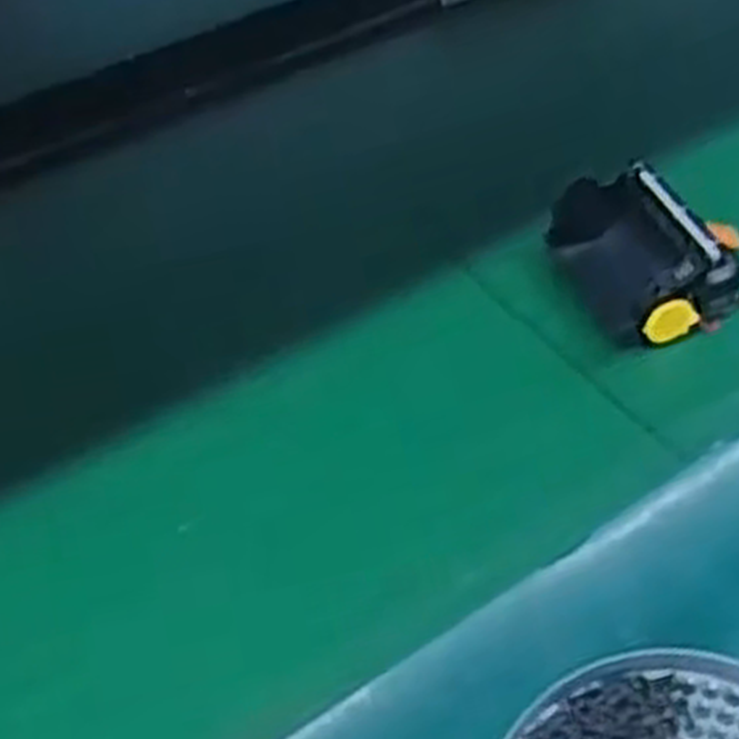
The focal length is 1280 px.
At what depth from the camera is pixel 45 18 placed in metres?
0.740

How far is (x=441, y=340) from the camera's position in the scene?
1.658 ft

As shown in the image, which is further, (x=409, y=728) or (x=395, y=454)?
(x=395, y=454)

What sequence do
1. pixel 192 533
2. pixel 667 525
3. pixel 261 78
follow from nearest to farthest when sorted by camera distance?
1. pixel 667 525
2. pixel 192 533
3. pixel 261 78

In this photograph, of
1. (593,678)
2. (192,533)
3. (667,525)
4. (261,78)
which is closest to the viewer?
(593,678)

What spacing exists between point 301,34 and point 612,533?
33.0 centimetres

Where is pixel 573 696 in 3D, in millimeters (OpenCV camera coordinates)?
(60, 96, 375)

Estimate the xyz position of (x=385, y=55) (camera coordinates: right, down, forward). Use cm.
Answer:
(0.9, -16.4, 66.5)

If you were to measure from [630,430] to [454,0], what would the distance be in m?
0.301

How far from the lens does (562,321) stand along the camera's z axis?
500mm

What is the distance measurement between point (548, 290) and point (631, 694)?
18.9cm

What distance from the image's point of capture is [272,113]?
642 millimetres

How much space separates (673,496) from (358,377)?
136mm

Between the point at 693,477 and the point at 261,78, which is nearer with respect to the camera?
the point at 693,477

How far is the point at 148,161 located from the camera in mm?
622

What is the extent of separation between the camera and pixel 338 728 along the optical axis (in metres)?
0.379

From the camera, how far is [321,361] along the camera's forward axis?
51.1cm

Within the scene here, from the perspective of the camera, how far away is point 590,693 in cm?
37.5

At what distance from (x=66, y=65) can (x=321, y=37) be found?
0.631ft

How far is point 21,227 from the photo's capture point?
1.978 feet

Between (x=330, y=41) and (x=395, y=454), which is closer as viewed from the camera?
(x=395, y=454)

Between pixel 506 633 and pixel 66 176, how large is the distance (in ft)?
1.074

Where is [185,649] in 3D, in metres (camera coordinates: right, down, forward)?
(-0.062, 0.096, 0.446)
